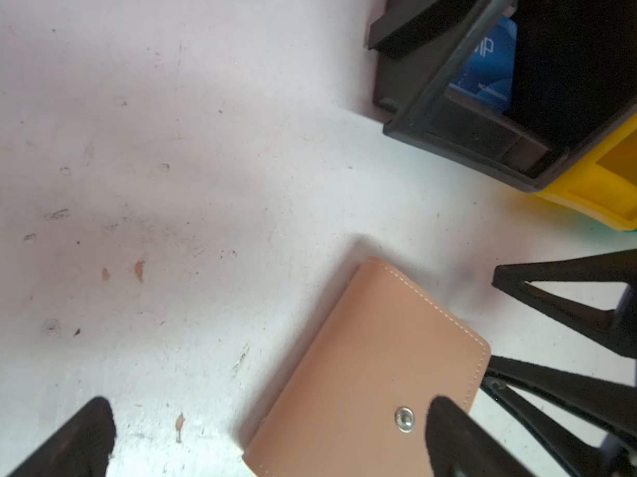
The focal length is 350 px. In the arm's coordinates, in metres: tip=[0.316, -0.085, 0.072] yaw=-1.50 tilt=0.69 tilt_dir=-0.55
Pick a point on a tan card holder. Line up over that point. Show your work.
Tan card holder: at (392, 353)
Spot straight below the gripper: (202, 358)
Gap right in the image ≈ 0.083 m
Gap up in the image ≈ -0.002 m
Image right, in the arm's axes = (cos(yaw), sin(yaw)) = (cos(-1.50), sin(-1.50)) = (0.071, -0.997)
Image up, in the arm's axes = (-sin(yaw), cos(yaw)) = (0.997, 0.071)
Move = gap right * image right + gap up * image up = 0.083 * (0.071, -0.997) + (-0.002) * (0.997, 0.071) = (0.004, -0.083) m
New position = tip + move = (0.316, -0.085) + (0.004, -0.083) = (0.320, -0.168) m
Distance to move = sqrt(0.004^2 + (-0.083)^2) = 0.083 m
Lined up already (within 0.02 m)? 0.083 >= 0.02, so no
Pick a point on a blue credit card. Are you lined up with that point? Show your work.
Blue credit card: at (482, 80)
Spot straight below the gripper: (202, 358)
Gap right in the image ≈ 0.162 m
Gap up in the image ≈ 0.138 m
Image right, in the arm's axes = (cos(yaw), sin(yaw)) = (cos(-1.50), sin(-1.50)) = (0.071, -0.997)
Image up, in the arm's axes = (-sin(yaw), cos(yaw)) = (0.997, 0.071)
Move = gap right * image right + gap up * image up = 0.162 * (0.071, -0.997) + 0.138 * (0.997, 0.071) = (0.149, -0.152) m
New position = tip + move = (0.316, -0.085) + (0.149, -0.152) = (0.465, -0.237) m
Distance to move = sqrt(0.149^2 + (-0.152)^2) = 0.213 m
Lined up (within 0.02 m)? 0.213 >= 0.02, so no
